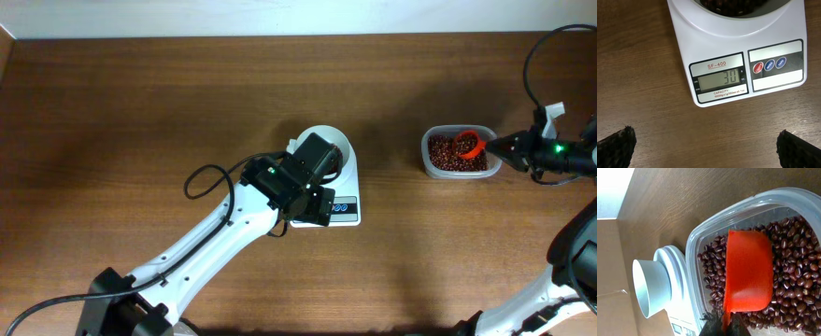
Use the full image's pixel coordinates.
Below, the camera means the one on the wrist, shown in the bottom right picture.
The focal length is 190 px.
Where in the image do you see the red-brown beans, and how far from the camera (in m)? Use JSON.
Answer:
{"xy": [799, 283], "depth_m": 0.137}

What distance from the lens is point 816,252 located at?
132mm

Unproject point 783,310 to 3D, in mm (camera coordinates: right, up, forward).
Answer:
(60, -47, 146)

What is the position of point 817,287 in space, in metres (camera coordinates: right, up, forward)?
(0.081, -0.027, 0.133)

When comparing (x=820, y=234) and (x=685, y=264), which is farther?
(x=685, y=264)

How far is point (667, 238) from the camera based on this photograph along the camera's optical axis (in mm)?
472

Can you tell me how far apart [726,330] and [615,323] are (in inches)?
47.08

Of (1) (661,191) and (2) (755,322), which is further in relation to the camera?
(1) (661,191)

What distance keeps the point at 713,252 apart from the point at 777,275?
0.068 meters

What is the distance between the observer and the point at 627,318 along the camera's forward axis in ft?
3.680

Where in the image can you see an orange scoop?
(747, 271)

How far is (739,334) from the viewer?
68mm

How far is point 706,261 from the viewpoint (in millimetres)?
201

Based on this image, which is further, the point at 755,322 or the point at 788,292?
the point at 755,322

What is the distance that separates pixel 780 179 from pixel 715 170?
11.7 centimetres

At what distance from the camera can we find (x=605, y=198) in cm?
84.9

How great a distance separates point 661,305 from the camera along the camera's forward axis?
36.9 cm

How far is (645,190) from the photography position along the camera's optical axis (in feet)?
1.866

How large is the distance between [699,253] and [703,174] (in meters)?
0.152
